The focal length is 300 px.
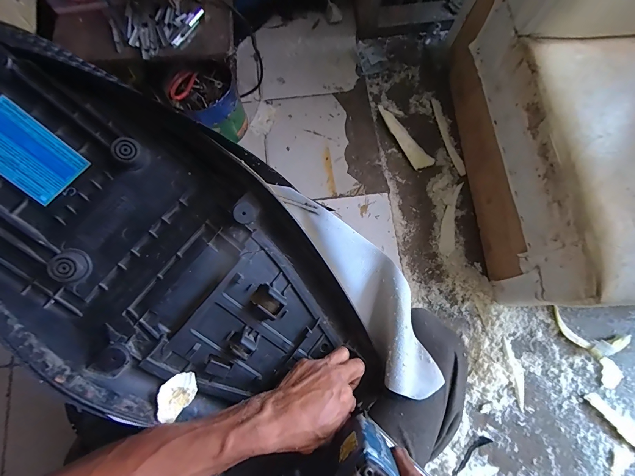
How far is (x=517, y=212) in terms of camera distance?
0.593 meters

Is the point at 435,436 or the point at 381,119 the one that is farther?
the point at 381,119

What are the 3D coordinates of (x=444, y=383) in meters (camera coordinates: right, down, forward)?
(0.165, 0.189, 0.393)

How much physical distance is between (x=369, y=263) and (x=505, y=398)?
1.718 feet

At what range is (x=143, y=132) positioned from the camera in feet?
1.224

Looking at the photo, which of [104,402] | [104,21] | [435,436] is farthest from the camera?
[104,21]

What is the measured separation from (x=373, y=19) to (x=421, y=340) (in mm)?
855

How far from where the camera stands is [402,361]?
1.223ft

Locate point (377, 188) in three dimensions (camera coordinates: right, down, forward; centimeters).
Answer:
(15.2, -12.6, 76.1)

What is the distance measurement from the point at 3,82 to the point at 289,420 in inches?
18.37

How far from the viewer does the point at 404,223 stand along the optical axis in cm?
74.7

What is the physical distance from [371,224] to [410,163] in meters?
0.200

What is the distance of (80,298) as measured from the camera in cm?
34.8

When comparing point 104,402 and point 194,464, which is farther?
point 104,402

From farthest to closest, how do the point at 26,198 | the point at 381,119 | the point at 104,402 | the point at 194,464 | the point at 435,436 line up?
the point at 381,119 → the point at 435,436 → the point at 26,198 → the point at 104,402 → the point at 194,464

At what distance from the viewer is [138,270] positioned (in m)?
0.357

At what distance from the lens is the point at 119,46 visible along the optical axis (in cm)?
56.1

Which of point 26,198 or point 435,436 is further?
point 435,436

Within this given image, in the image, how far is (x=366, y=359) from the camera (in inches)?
15.62

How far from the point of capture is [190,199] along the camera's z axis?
0.382m

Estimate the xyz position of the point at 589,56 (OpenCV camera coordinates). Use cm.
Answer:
(45.2, -30.1, 50.0)

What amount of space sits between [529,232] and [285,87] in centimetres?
68.8

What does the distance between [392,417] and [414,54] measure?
922 millimetres
